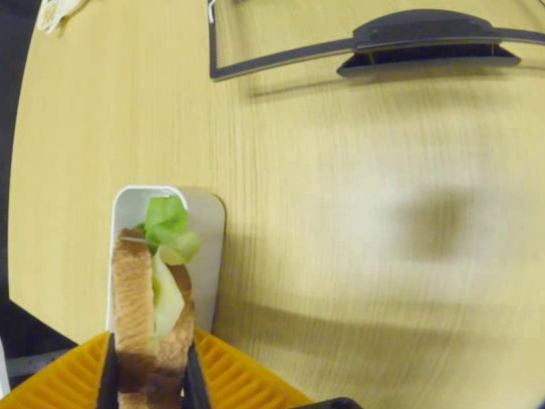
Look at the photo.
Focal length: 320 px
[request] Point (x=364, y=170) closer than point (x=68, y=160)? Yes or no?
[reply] Yes
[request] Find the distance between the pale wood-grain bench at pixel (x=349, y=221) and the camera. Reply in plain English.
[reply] It's 7.7 in away.
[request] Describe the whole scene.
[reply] A gripper with orange ribbed fingers holds a sandwich with brown bread and green leaves over a white container. They are above a pale wood-grain surface, with a black metal frame near the top. Light reflects off the surface on the right.
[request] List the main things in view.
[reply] sandwich, white container, orange gripper fingers, black metal frame, wooden surface
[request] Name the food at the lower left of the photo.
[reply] a sandwich
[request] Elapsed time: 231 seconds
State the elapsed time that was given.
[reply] The elapsed time is 231 seconds.
